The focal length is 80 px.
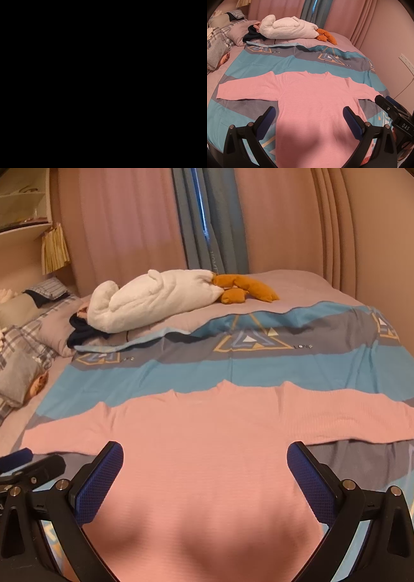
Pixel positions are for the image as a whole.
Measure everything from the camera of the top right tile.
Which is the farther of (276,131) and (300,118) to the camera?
(300,118)

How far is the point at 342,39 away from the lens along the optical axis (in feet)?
3.29

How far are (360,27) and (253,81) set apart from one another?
176.4 centimetres

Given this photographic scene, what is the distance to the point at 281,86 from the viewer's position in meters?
0.32

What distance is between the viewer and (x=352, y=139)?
0.22 m

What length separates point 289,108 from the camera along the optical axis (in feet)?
0.88

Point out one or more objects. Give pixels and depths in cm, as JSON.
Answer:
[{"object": "white plush toy", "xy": [289, 27], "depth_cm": 47.9}]

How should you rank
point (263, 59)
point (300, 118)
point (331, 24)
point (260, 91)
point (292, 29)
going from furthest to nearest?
point (331, 24)
point (292, 29)
point (263, 59)
point (260, 91)
point (300, 118)

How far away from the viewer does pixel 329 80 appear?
1.370ft

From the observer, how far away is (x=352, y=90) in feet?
1.34

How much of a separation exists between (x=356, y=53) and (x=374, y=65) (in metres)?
0.80

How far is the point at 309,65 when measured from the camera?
48.0cm

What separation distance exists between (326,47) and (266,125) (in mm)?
654

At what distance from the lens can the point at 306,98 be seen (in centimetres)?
31.6

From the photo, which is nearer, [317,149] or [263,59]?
[317,149]

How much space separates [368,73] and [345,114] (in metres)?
0.71

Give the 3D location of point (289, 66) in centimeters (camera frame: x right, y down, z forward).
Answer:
(-11.8, -9.8, 42.9)

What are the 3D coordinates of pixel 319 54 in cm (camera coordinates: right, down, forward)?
(6.7, -23.7, 60.5)
